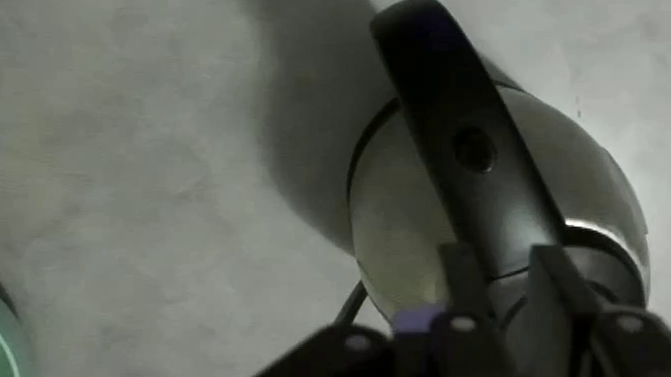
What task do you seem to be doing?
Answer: Probably reaching for the kettle's handle
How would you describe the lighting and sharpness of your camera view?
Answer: Dim and somewhat blurry
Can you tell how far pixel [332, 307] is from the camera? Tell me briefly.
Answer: Roughly 21.5 in from the viewpoint.
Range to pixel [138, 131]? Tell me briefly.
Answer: Looks like 20.2 in.
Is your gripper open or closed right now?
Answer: Open, at least partly
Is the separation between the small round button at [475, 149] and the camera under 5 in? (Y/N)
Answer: N
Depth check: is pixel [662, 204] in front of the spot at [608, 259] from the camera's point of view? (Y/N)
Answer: N
